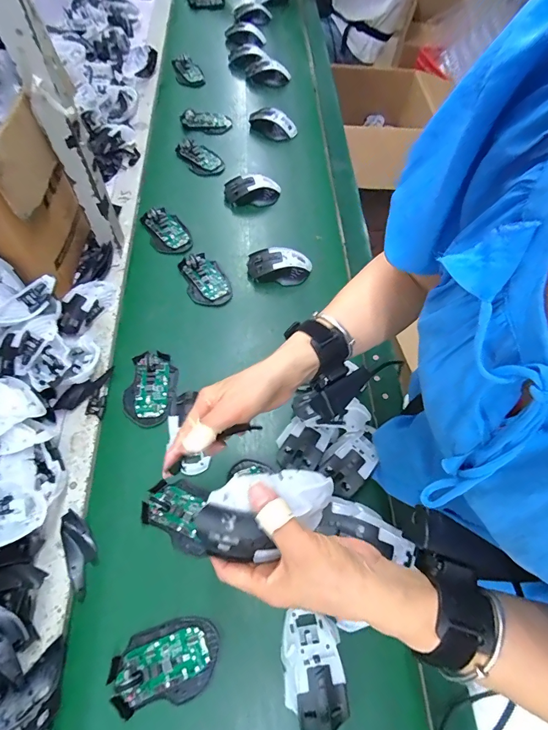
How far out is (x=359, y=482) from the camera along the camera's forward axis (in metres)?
0.50

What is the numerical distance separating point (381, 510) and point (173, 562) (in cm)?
28.5

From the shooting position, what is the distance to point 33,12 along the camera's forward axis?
408 millimetres

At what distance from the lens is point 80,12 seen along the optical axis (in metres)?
1.02

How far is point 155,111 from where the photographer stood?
888mm

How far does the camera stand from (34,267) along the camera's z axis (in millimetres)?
548

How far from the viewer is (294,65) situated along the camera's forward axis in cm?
101.3

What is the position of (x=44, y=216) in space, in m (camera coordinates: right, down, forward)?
(-0.326, -0.211, 0.540)

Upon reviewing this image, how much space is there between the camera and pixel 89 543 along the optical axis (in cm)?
47.4

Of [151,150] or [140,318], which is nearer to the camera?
[140,318]

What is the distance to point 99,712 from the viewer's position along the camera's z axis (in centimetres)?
39.8

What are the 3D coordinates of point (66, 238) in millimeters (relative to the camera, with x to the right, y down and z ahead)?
(-328, -199, 599)

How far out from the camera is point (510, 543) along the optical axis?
0.797ft

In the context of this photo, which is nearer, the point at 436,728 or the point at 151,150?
the point at 436,728

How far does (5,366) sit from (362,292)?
478 millimetres

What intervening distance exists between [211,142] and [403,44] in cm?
194.5

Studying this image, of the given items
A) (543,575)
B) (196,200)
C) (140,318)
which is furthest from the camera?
(196,200)

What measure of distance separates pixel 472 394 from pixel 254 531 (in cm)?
17.8

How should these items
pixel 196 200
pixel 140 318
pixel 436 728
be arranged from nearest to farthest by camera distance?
pixel 436 728, pixel 140 318, pixel 196 200

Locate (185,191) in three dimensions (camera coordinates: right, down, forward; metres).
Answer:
(-0.179, -0.352, 0.769)

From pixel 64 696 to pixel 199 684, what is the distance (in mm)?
141

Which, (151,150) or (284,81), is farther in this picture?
(284,81)

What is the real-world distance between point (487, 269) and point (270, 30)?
1274mm
